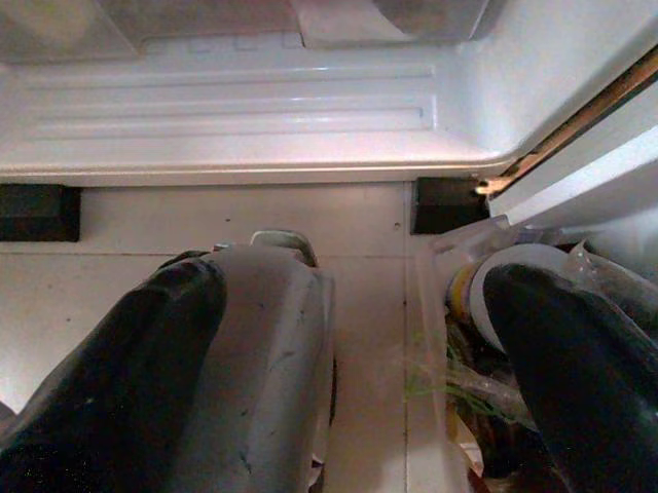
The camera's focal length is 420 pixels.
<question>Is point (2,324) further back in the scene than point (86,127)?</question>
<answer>yes</answer>
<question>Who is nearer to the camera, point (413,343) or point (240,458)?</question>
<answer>Point (240,458) is closer.</answer>
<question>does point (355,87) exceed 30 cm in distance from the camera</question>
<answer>yes</answer>
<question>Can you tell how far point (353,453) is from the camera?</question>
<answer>It's roughly 48.3 cm from the lens.</answer>
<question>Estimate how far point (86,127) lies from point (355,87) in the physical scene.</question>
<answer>Around 29.2 cm.</answer>
